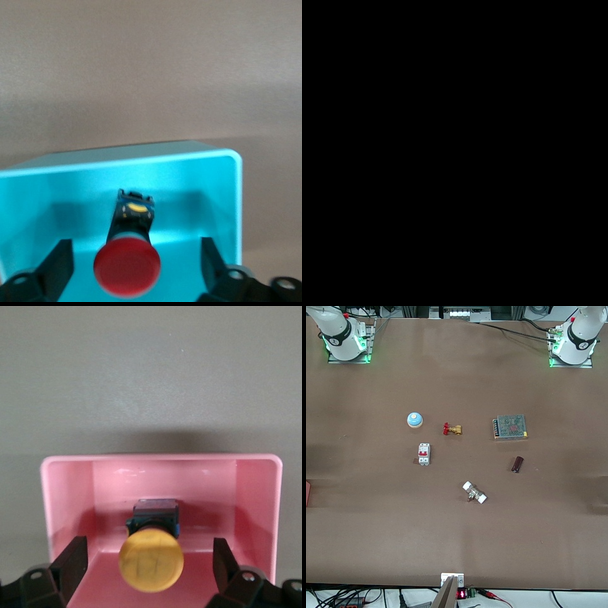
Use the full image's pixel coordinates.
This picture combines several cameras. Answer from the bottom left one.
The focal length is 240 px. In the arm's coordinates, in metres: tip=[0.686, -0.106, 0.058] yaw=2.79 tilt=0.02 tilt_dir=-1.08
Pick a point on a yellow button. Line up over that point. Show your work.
Yellow button: at (152, 561)
Spot straight below the gripper: (152, 546)
Gap right in the picture ≈ 0.001 m
Gap up in the picture ≈ 0.003 m
Picture right, in the arm's axes = (cos(yaw), sin(yaw)) = (cos(2.79), sin(2.79)) = (-0.939, 0.344)
Picture up, in the arm's axes = (-sin(yaw), cos(yaw)) = (-0.344, -0.939)
Move = gap right · picture right + gap up · picture up = 0.001 · (-0.939, 0.344) + 0.003 · (-0.344, -0.939) = (-0.002, -0.002) m
Target = tip + move = (0.686, -0.106) + (-0.002, -0.002) = (0.684, -0.108) m
Length of the move = √((-0.002)² + (-0.002)²) = 0.003 m
Lined up before the move (within 0.02 m)? 0.003 < 0.02, so yes
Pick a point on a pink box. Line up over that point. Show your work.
Pink box: at (66, 495)
Spot straight below the gripper: (152, 546)
Gap right in the picture ≈ -0.059 m
Gap up in the picture ≈ 0.034 m
Picture right, in the arm's axes = (cos(yaw), sin(yaw)) = (cos(2.79), sin(2.79)) = (-0.939, 0.344)
Picture up, in the arm's axes = (-sin(yaw), cos(yaw)) = (-0.344, -0.939)
Move = gap right · picture right + gap up · picture up = -0.059 · (-0.939, 0.344) + 0.034 · (-0.344, -0.939) = (0.044, -0.052) m
Target = tip + move = (0.686, -0.106) + (0.044, -0.052) = (0.730, -0.158) m
Length of the move = √(0.044² + (-0.052)²) = 0.068 m
Lined up before the move (within 0.02 m)? 0.068 ≥ 0.02, so no
